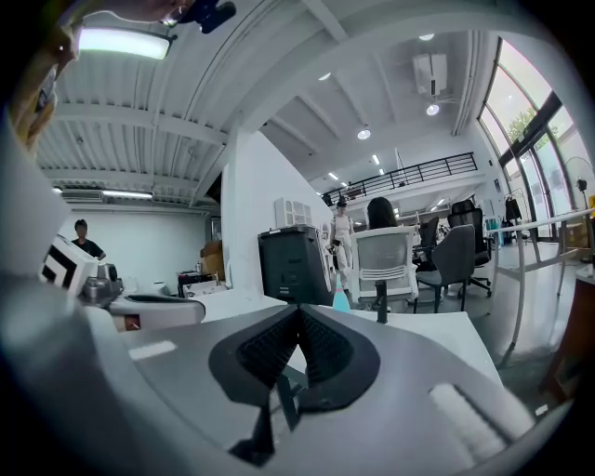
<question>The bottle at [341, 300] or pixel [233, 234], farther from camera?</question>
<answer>pixel [233, 234]</answer>
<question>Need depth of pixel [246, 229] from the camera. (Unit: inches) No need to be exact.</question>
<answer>52in</answer>
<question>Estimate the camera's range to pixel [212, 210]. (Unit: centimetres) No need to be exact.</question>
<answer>384cm</answer>
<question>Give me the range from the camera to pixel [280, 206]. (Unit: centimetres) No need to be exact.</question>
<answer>282cm</answer>
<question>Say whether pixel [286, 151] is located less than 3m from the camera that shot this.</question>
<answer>no</answer>
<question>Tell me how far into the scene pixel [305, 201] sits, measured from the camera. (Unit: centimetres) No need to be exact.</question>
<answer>374cm</answer>
